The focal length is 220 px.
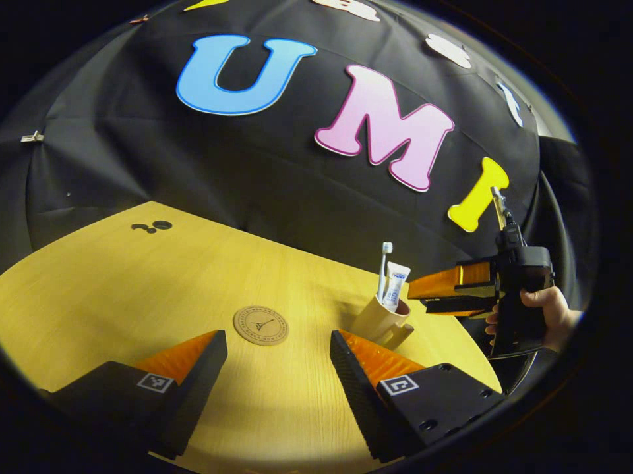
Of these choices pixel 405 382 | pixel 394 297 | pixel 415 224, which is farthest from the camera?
pixel 415 224

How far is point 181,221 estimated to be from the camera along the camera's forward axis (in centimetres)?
48.8

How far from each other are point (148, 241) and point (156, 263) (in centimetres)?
9.0

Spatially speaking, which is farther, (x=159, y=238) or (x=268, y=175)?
(x=268, y=175)

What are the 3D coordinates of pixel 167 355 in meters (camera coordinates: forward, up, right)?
(0.080, -0.079, -0.082)

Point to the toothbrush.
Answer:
[384, 268]

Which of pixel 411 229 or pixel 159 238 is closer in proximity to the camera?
pixel 159 238

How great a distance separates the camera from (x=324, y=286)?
0.499m

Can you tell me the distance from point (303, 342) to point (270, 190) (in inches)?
16.63

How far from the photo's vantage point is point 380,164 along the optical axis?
51.4 cm

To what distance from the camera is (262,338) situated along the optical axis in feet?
0.857

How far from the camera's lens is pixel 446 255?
687 millimetres

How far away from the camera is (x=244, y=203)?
1.824 feet

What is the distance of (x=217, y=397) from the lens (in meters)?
0.143

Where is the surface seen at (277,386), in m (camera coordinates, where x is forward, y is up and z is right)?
(0.193, -0.206, -0.037)

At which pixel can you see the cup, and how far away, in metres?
[381, 321], 0.309 metres

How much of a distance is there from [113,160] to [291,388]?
2.444 ft

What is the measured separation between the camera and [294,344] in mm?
277

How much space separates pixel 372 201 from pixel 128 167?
0.725 m

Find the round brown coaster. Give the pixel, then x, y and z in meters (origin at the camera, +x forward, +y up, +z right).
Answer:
(260,326), at (0.285, -0.154, -0.081)
